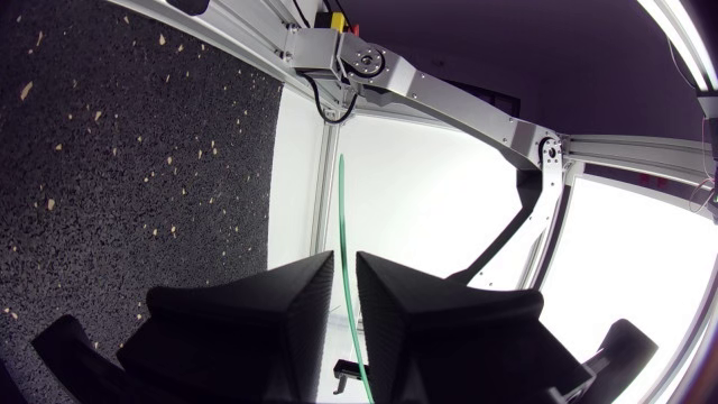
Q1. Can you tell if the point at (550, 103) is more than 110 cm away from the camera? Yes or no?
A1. yes

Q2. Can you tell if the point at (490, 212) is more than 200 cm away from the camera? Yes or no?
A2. no

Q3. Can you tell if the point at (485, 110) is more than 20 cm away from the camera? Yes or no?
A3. yes

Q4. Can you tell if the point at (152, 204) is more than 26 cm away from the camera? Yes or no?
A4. no

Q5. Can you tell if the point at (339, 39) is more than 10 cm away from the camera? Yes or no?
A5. yes

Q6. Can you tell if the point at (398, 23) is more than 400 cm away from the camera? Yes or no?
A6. no

